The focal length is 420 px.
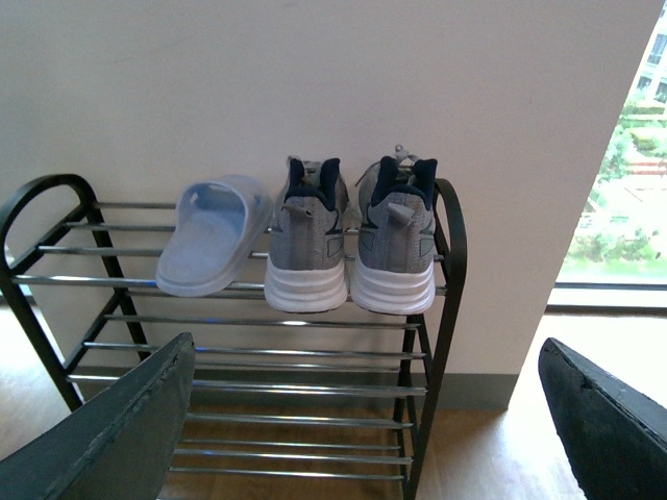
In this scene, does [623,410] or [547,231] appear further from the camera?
[547,231]

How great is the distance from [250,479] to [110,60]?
0.733 m

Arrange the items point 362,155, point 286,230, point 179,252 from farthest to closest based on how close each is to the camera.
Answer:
point 362,155
point 179,252
point 286,230

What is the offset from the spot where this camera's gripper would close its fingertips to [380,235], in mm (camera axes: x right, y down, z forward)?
(31, -38, 248)

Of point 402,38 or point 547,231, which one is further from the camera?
point 547,231

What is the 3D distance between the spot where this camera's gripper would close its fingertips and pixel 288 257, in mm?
262

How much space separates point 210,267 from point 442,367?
0.291 m

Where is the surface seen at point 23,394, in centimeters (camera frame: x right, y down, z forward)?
(-71.7, 32.2, 95.0)

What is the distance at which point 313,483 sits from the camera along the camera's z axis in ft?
2.559

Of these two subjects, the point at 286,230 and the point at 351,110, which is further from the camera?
the point at 351,110

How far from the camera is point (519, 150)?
554 mm

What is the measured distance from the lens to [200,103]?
1.739 ft

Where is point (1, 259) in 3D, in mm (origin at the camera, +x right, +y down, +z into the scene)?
(-355, 5, 439)

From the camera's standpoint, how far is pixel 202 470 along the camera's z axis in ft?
2.557

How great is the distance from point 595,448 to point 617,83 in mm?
573

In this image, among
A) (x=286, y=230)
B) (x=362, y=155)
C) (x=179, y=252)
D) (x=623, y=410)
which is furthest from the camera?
(x=362, y=155)

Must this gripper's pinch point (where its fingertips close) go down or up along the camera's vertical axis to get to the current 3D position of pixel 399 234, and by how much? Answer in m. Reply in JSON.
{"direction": "up", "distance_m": 0.039}

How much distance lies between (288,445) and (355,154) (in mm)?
580

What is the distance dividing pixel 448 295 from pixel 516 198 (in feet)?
0.829

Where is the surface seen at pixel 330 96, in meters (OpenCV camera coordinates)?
(-0.004, -0.199, 0.520)

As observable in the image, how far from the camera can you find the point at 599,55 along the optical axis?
48.7 centimetres

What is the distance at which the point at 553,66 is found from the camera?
0.495 m

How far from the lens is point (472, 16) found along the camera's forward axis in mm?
468

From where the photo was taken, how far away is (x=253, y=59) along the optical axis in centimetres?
49.9

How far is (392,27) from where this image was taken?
476mm

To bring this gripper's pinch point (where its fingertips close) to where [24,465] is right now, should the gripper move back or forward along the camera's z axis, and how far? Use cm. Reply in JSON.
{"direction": "back", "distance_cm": 4.1}

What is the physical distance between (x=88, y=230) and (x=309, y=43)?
412mm
